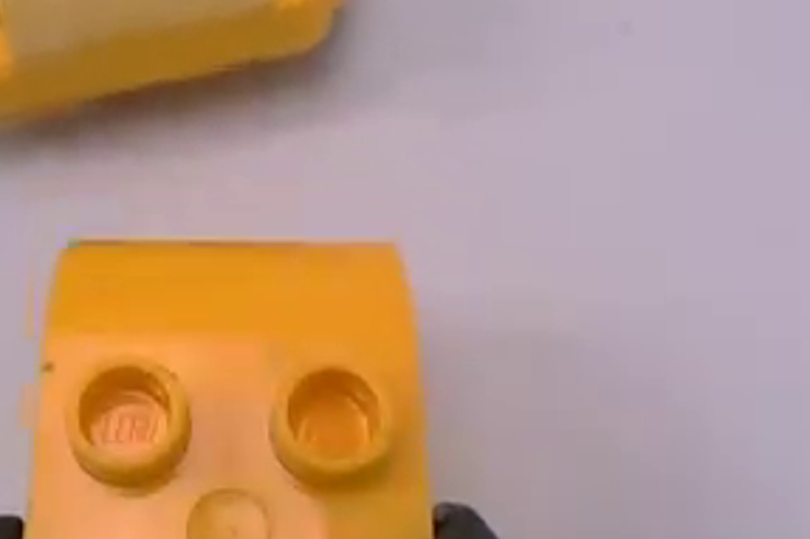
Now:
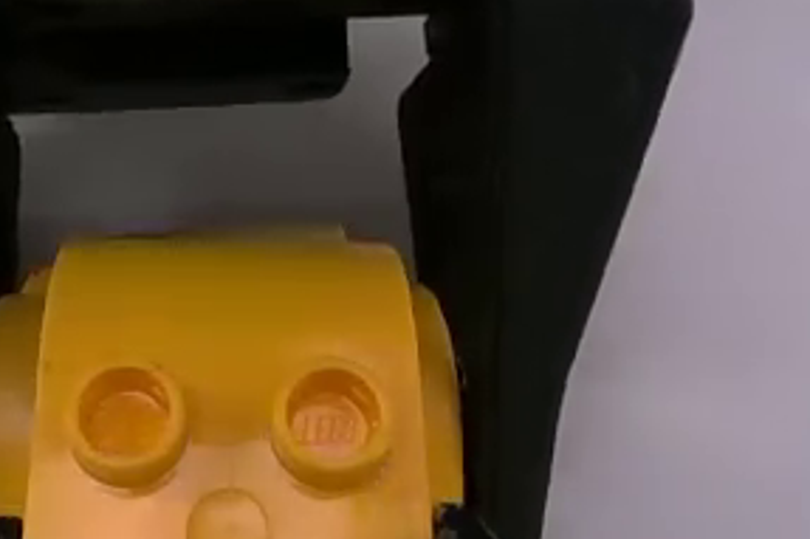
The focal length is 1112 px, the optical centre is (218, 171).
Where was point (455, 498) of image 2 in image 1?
on the gripper
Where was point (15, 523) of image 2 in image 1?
on the gripper
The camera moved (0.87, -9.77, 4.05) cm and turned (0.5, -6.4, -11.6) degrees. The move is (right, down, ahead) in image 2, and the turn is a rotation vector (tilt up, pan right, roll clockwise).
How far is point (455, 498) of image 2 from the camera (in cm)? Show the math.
Match in image 1: it moves with the camera, so can't triangulate
Depth ≈ 9.1 cm
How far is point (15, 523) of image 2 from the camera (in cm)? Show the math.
Match in image 1: it moves with the camera, so can't triangulate
Depth ≈ 8.9 cm
